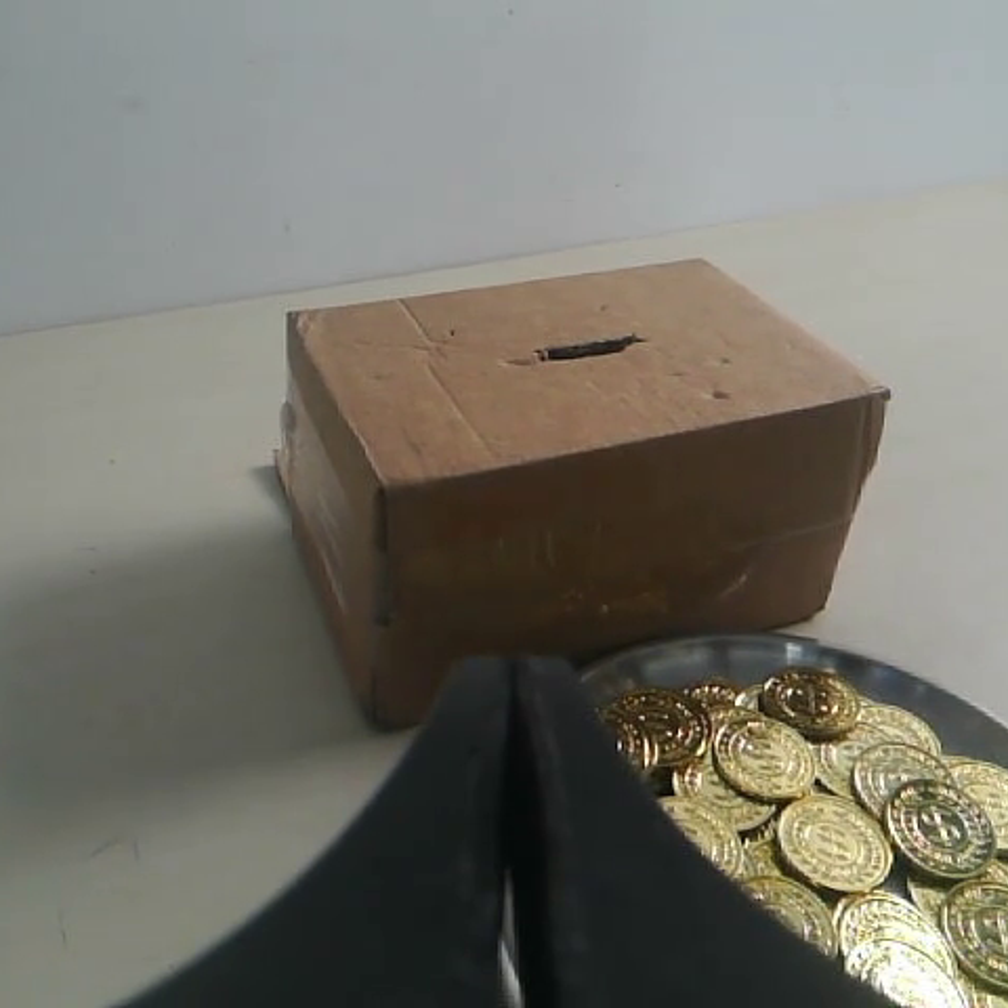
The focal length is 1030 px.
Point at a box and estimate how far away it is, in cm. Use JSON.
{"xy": [578, 467], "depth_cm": 33.4}
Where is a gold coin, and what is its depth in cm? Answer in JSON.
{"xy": [834, 845], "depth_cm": 32.5}
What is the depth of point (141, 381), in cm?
57.5
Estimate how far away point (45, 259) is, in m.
0.605
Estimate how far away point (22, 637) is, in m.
0.402
